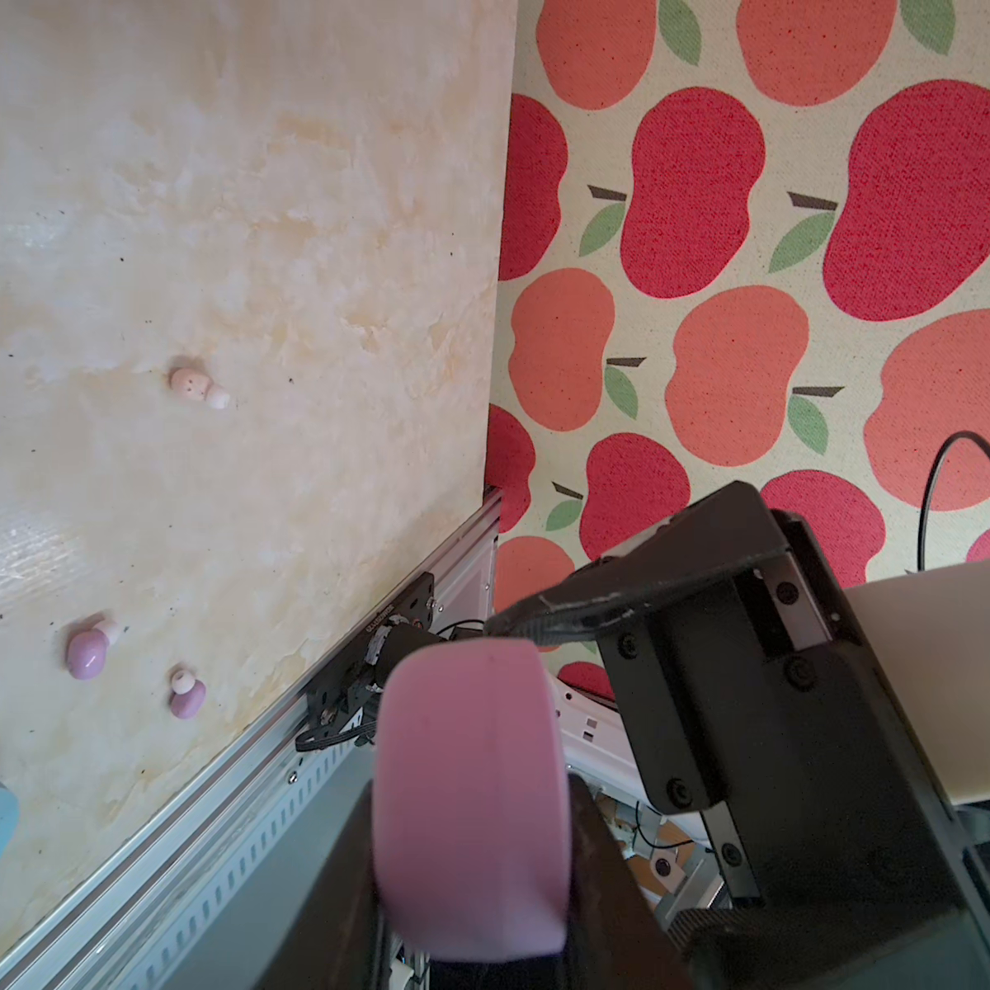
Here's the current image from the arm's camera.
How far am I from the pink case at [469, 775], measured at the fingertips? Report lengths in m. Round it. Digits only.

0.03

